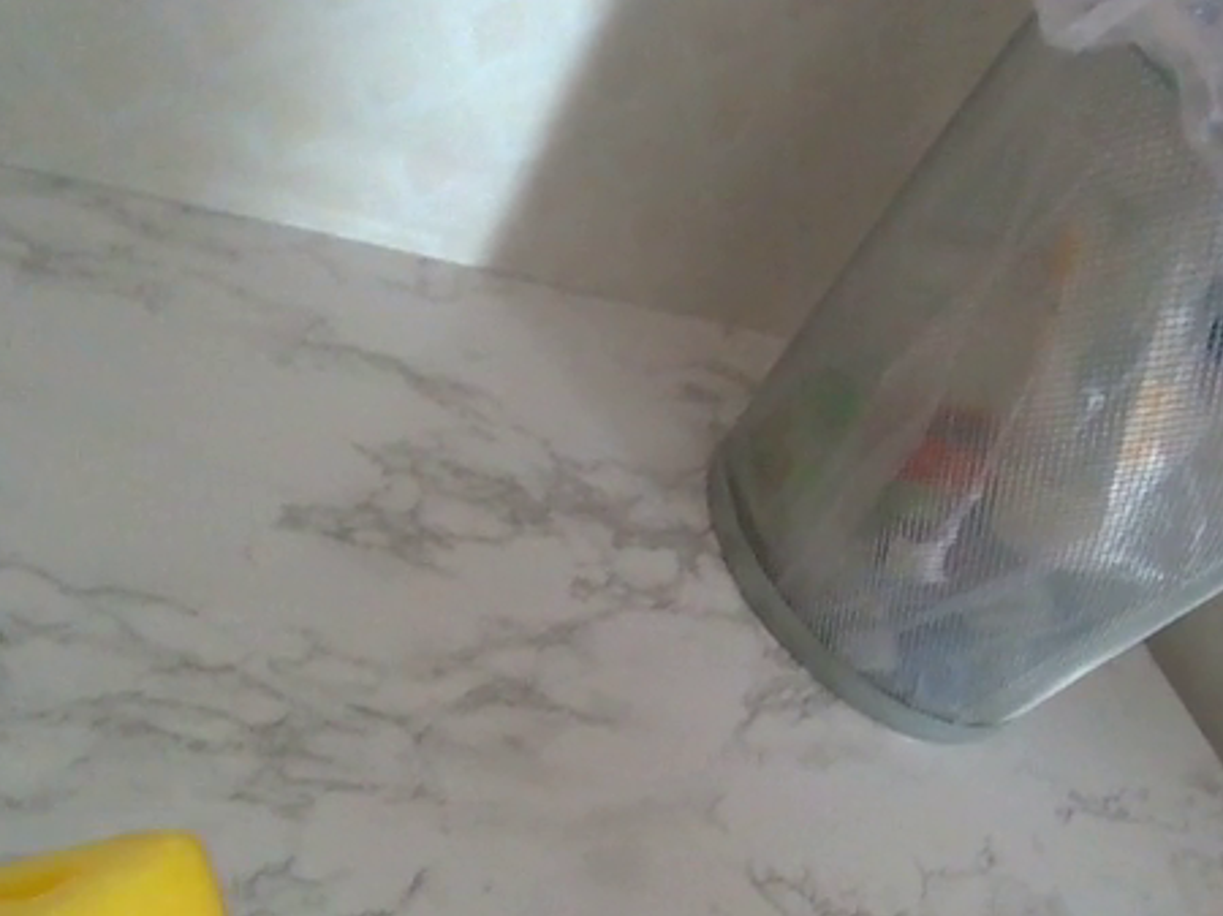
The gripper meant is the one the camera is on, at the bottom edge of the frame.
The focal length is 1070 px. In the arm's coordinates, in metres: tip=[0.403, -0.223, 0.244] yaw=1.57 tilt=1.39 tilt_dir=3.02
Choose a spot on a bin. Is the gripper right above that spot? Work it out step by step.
Bin: at (1077, 460)
Spot straight below the gripper: below the picture
Error right in the picture ≈ 0.181 m
Error up in the picture ≈ 0.273 m
Picture right, in the arm's axes = (cos(yaw), sin(yaw)) = (cos(1.57), sin(1.57)) = (0.001, 1.000)
Picture up, in the arm's axes = (-sin(yaw), cos(yaw)) = (-1.000, 0.001)
Move = error right × picture right + error up × picture up = 0.181 × (0.001, 1.000) + 0.273 × (-1.000, 0.001) = (-0.273, 0.181) m
Target = tip + move = (0.403, -0.223) + (-0.273, 0.181) = (0.130, -0.042) m
Distance to move = √((-0.273)² + 0.181²) = 0.328 m
Lined up (within 0.02 m)? 0.328 ≥ 0.02, so no
